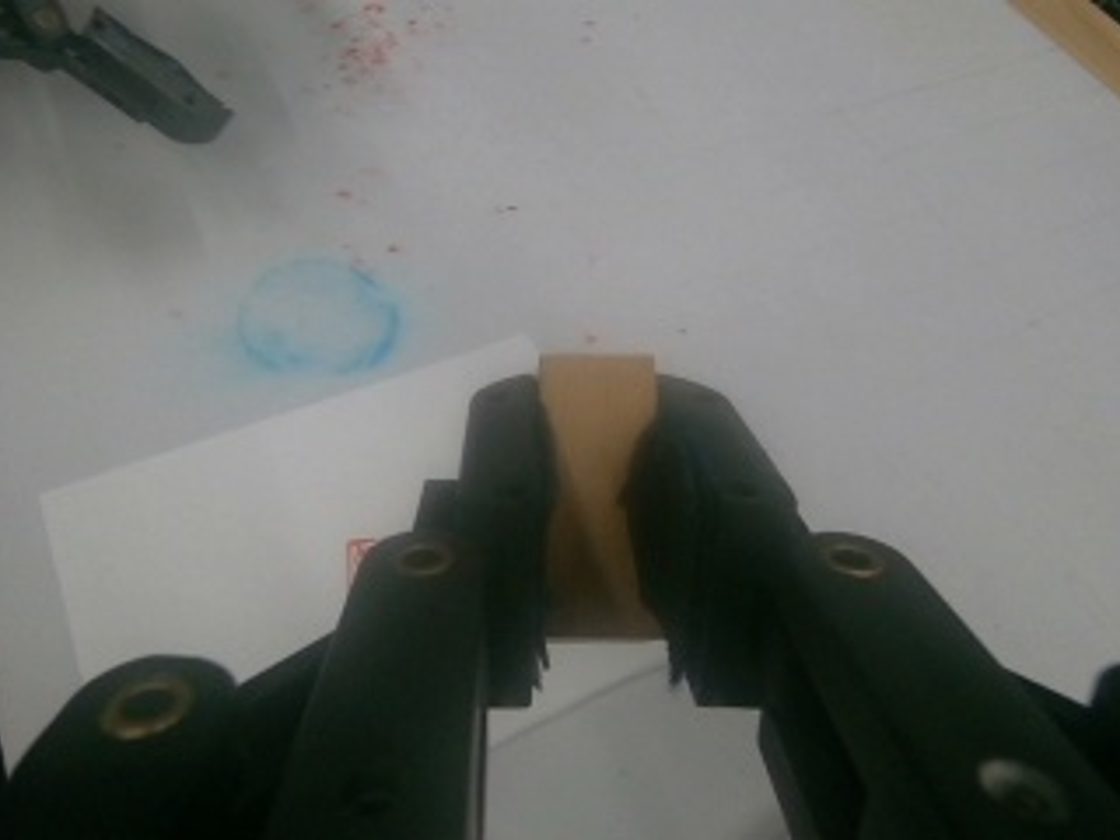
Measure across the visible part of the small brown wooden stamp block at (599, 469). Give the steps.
True size: about 3.5 cm
Opposite edges: (598, 354), (601, 637)
Size in the image = sqrt((601 - 598)^2 + (637 - 354)^2) = 283 px
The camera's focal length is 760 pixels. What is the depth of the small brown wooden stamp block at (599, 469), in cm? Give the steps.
Distance from the camera = focal length * true size / size in the image = 760 * 3.5 / 283 = 9.4 cm
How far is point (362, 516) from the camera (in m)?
0.206
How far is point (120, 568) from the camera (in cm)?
19.1
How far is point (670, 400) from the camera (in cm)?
9.6
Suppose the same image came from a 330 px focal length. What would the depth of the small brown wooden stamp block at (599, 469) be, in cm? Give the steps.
Distance from the camera = focal length * true size / size in the image = 330 * 3.5 / 283 = 4.1 cm
